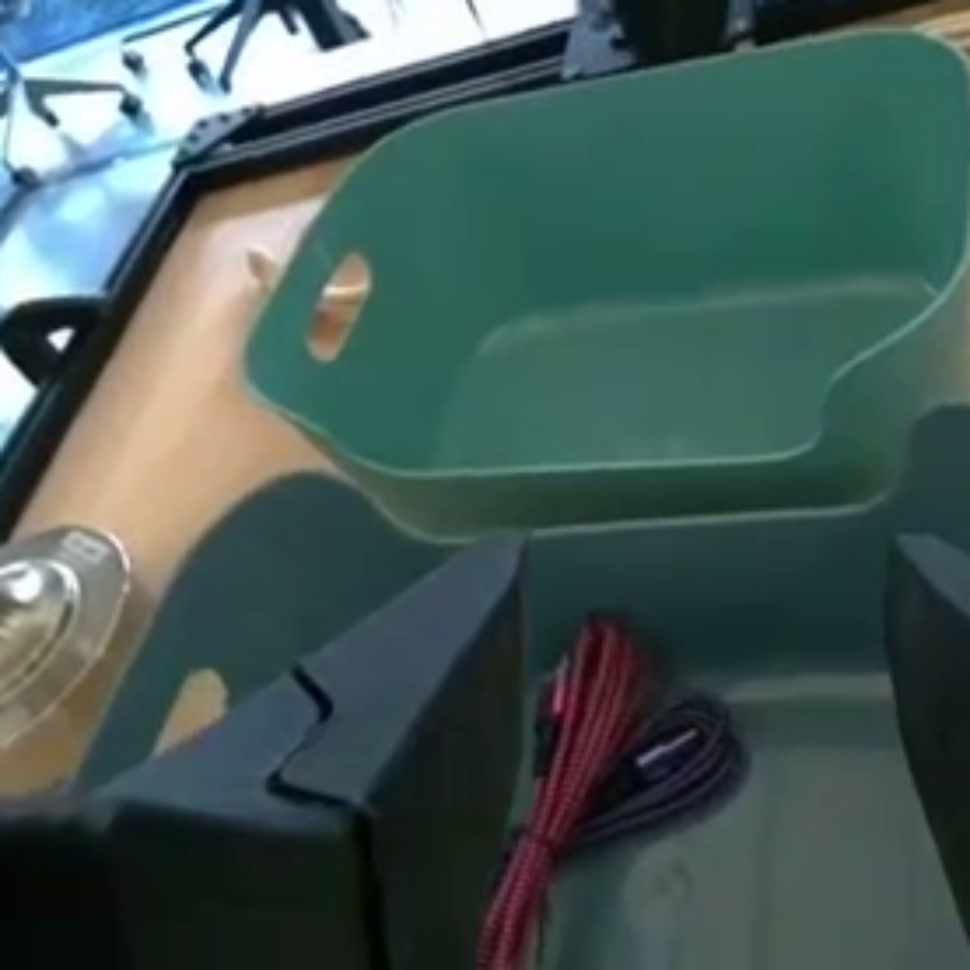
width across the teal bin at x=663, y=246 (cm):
29.8
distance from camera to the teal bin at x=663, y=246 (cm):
55.8
